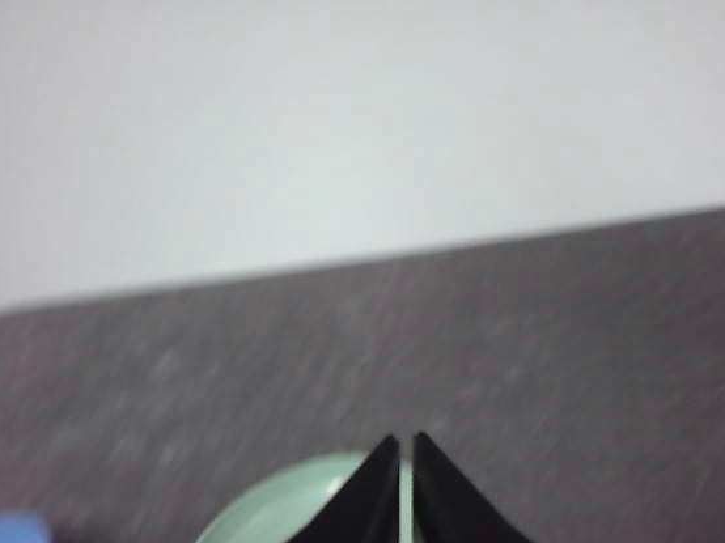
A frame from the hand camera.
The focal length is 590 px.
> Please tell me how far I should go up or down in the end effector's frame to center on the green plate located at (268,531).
24.0 cm down.
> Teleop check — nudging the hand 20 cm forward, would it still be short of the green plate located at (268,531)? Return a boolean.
True
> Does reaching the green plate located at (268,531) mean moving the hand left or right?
Left.
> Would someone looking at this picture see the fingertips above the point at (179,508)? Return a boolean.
True.
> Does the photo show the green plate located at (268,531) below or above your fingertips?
Below.
